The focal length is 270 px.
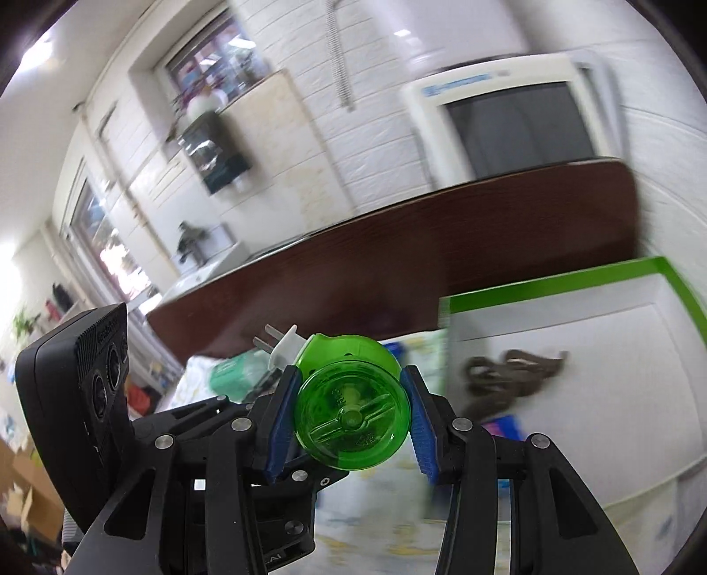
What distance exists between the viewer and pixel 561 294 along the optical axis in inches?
8.08

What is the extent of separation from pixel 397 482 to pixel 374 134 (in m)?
0.725

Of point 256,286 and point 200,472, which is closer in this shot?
point 200,472

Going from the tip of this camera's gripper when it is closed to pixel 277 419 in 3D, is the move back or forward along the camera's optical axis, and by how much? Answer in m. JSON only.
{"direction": "back", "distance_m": 0.048}

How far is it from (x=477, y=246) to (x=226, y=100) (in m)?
0.831

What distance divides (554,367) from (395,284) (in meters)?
0.171

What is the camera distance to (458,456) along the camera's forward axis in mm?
67

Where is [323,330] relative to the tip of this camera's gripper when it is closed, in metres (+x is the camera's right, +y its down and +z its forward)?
(-0.037, -0.002, 0.207)

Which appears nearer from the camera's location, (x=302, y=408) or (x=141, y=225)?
(x=302, y=408)

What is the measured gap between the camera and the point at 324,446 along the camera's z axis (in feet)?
0.324

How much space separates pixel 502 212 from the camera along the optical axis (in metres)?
0.197

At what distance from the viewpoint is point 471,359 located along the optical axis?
216 millimetres

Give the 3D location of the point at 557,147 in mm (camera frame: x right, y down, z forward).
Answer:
(200, -151, 176)

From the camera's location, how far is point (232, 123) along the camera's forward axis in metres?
0.627

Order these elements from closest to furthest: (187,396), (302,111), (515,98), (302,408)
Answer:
1. (302,408)
2. (515,98)
3. (187,396)
4. (302,111)

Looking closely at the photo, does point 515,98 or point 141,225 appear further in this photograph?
point 141,225

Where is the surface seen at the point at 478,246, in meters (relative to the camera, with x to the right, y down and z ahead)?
(0.113, -0.050, 0.222)

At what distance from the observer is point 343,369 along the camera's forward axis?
10.6 cm

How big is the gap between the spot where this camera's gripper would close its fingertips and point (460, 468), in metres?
0.074

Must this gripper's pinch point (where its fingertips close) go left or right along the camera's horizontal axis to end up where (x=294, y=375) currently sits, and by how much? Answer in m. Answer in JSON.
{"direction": "left", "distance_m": 0.025}

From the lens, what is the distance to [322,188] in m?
0.738

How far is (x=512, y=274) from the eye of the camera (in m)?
0.228

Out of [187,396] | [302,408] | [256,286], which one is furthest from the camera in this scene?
[187,396]

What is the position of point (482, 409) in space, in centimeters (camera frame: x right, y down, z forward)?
(10.0, 8.2, 18.2)

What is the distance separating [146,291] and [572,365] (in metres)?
1.784

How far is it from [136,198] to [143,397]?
171.8 centimetres

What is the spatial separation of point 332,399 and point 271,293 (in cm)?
23.5
